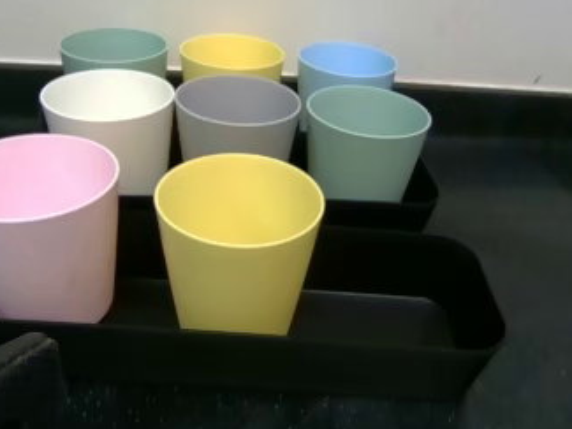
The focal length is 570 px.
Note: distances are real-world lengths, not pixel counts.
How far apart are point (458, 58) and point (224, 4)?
234mm

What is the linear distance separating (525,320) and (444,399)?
0.091 m

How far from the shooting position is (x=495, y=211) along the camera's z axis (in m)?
0.448

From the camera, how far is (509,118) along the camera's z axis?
57.1 cm

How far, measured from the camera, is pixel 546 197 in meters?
0.477

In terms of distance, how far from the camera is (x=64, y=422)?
0.866 feet

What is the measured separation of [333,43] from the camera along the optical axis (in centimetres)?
48.7

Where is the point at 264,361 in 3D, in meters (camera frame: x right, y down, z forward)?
(-0.010, 0.070, 0.274)

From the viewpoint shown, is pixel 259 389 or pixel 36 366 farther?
pixel 259 389

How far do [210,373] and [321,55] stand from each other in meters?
0.301

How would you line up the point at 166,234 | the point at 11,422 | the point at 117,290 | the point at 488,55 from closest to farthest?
the point at 11,422
the point at 166,234
the point at 117,290
the point at 488,55

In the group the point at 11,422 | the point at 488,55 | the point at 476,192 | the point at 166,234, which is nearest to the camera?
the point at 11,422

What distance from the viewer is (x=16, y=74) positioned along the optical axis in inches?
19.71

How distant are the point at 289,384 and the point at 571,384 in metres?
0.152

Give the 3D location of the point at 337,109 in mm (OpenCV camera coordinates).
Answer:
(37, -74, 402)

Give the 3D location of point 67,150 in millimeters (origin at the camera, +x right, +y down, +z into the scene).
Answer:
(-116, -34, 307)

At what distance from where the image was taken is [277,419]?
0.894 ft

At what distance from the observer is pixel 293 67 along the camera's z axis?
1.769ft

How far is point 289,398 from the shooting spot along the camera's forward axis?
0.285 metres

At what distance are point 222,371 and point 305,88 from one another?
0.239 m

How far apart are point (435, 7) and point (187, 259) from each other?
1.295ft

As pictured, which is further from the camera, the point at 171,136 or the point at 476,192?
the point at 476,192

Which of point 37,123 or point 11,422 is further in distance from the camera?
point 37,123
